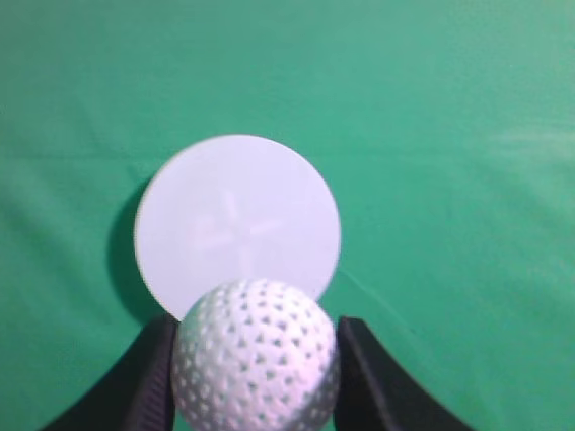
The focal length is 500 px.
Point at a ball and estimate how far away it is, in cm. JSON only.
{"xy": [255, 380], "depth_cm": 9.8}
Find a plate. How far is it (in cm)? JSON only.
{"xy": [235, 218], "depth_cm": 29.5}
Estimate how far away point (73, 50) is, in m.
0.326
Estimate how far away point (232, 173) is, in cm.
29.7
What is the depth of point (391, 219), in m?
0.294
